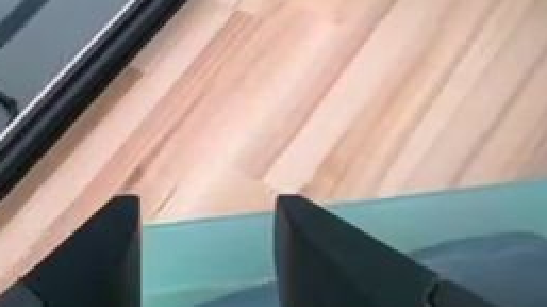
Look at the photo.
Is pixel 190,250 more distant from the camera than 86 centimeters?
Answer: no
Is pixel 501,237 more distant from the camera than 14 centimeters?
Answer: yes
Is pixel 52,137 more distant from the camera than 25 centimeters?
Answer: yes
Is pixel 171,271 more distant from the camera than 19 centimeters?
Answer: yes
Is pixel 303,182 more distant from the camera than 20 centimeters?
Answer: yes
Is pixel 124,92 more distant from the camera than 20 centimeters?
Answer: yes
